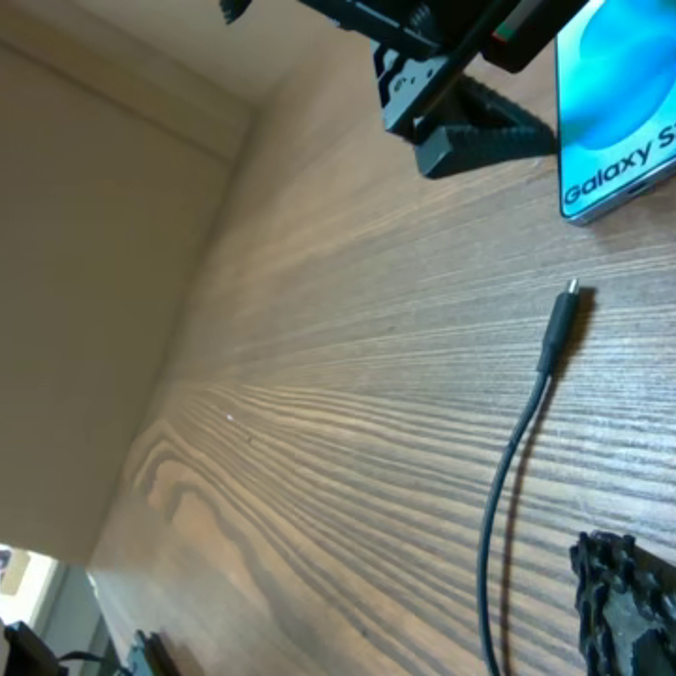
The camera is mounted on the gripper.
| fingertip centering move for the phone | right: 141 millimetres, up: 48 millimetres |
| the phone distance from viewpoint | 242 millimetres |
